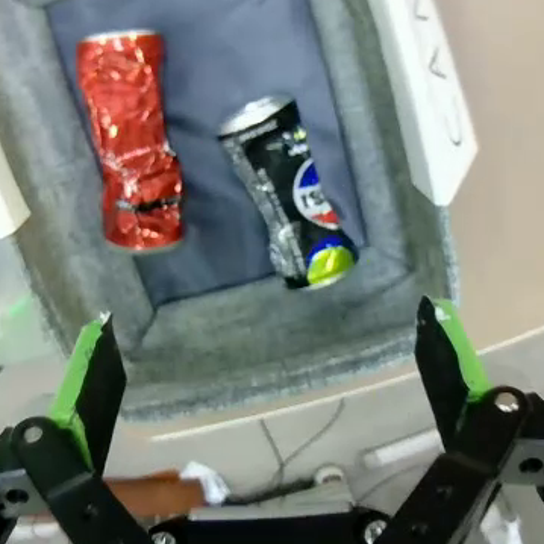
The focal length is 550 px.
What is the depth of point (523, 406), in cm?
9.1
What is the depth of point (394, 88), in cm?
26.5
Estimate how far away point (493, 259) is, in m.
0.383
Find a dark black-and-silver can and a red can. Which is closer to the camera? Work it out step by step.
Dark black-and-silver can: pixel (264, 140), depth ~ 30.3 cm
Red can: pixel (118, 64), depth ~ 27.4 cm
Comparison: 27.4 < 30.3
Closer to the camera: red can
